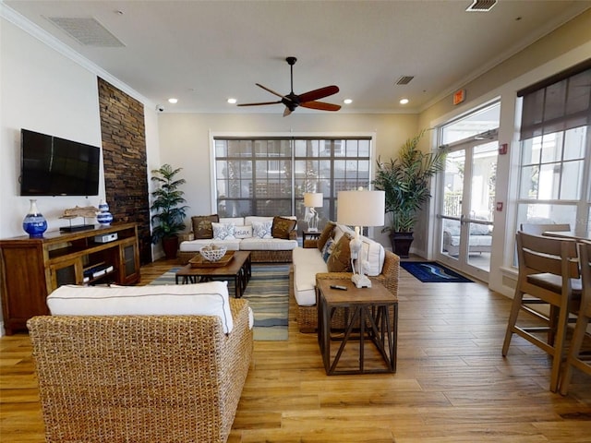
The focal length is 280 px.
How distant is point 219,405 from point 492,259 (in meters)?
3.99

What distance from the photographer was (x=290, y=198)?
632cm

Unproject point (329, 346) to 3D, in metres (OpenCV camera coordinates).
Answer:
(0.25, 0.92, 2.08)

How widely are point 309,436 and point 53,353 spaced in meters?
1.34

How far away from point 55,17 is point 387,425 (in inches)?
179

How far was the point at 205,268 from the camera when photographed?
347cm

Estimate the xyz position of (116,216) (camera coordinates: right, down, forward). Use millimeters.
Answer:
(-2892, -82, 4566)

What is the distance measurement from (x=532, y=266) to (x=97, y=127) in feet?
17.5

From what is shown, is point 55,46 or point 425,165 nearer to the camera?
point 55,46

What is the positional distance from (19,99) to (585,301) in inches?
199

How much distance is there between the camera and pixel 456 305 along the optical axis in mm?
3318

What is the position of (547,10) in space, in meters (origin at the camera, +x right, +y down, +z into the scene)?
(2.43, -2.04, 2.72)

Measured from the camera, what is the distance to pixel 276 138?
615 centimetres

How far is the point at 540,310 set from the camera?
3.14 m

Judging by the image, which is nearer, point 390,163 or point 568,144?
point 568,144

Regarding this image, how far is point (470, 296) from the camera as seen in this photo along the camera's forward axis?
362cm

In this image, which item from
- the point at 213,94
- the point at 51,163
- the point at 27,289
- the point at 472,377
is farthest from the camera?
the point at 213,94

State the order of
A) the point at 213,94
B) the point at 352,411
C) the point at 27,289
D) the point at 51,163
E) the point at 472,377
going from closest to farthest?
the point at 352,411 < the point at 472,377 < the point at 27,289 < the point at 51,163 < the point at 213,94

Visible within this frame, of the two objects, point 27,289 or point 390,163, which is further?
point 390,163

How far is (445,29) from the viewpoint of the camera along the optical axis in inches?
119

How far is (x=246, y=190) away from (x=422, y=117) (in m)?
4.06

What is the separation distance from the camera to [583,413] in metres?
1.70

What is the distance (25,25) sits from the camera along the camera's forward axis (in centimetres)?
292
